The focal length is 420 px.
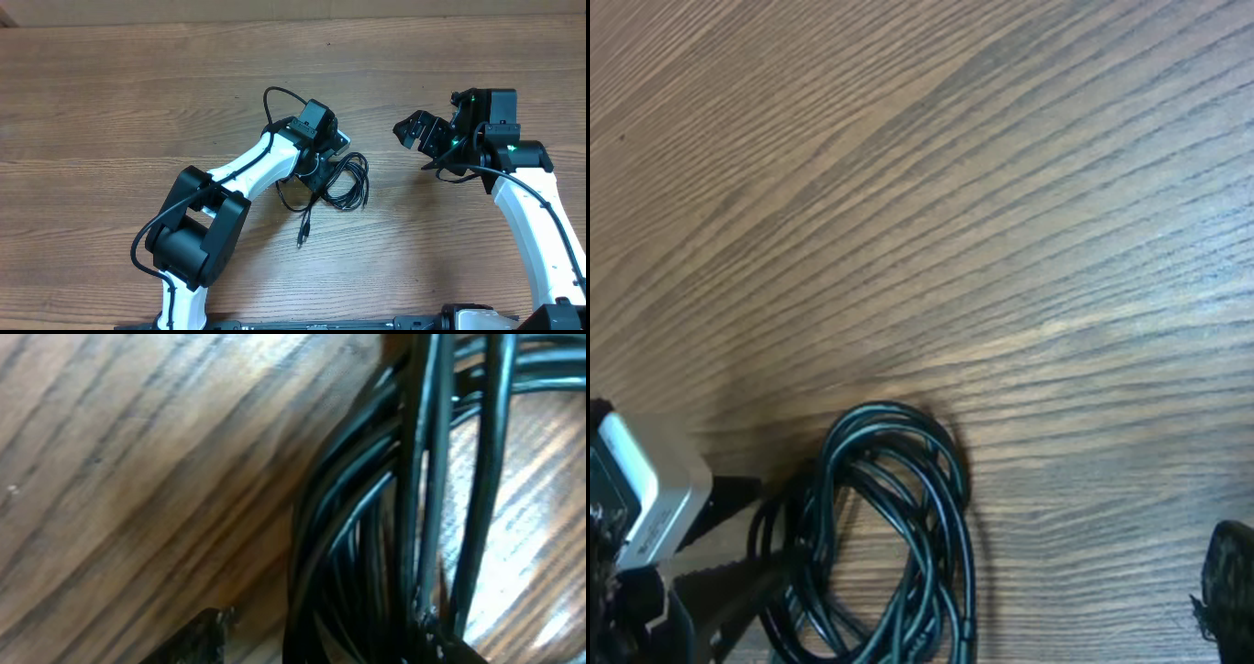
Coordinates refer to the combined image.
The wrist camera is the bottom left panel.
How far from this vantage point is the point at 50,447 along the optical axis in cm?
9.2

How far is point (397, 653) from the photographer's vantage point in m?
0.09

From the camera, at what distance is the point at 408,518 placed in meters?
0.09

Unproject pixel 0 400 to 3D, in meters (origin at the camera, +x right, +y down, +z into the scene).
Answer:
(-0.060, -0.020, 0.089)

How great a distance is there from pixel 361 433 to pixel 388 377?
0.01 meters

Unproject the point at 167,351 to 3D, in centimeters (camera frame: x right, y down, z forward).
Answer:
(-2.6, -3.1, 8.9)

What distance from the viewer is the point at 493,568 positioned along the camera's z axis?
0.10 meters

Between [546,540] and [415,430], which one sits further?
[546,540]

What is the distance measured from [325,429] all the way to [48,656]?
0.08 m

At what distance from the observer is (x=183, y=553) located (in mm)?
98

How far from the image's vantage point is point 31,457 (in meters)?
0.09

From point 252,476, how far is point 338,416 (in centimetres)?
2.3

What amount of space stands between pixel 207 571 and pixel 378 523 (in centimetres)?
4.0

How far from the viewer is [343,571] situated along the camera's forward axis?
0.10 m

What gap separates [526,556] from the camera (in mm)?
103

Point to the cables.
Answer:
(555, 380)
